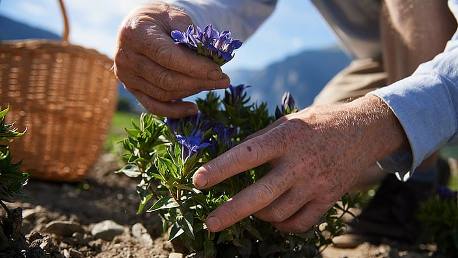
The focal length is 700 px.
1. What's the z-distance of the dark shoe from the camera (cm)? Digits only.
115.0
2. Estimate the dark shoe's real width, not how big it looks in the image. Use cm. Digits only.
10.5
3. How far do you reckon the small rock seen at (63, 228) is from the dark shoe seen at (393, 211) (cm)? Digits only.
55.5
